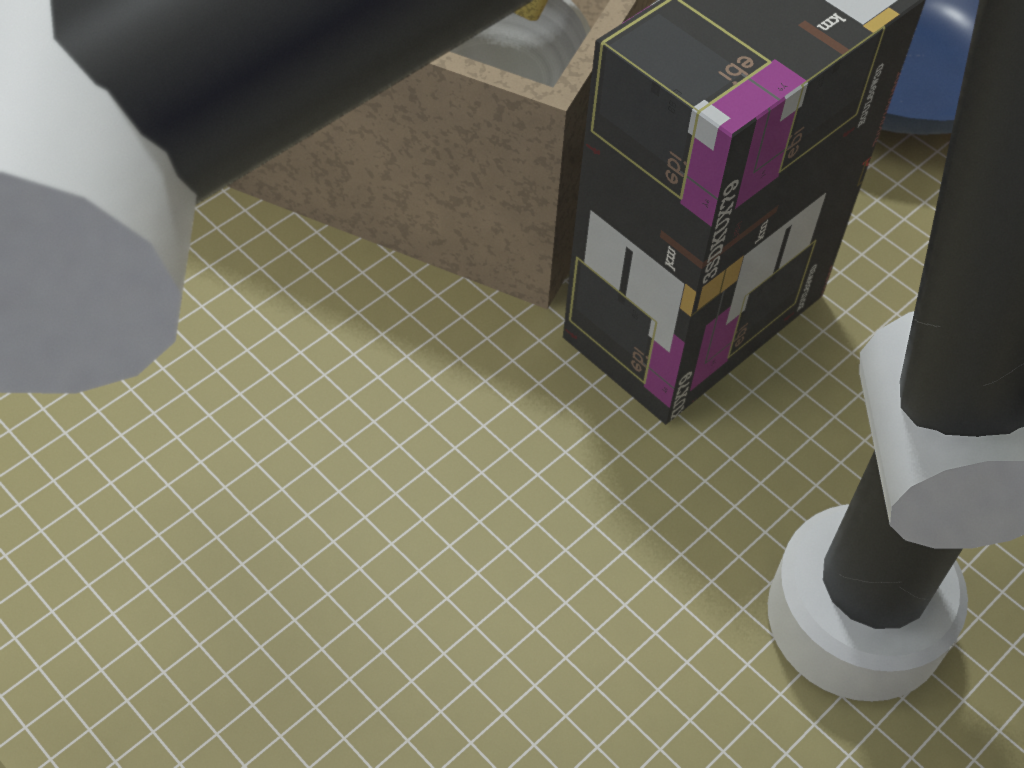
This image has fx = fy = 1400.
Measured from the camera, the box @ (721, 179) is 46.7 centimetres away.
The distance from the surface at (66, 662) to the box @ (721, 179) is 29.5 centimetres.
The estimated depth of the surface at (641, 3) from the camera is 57.3 centimetres.
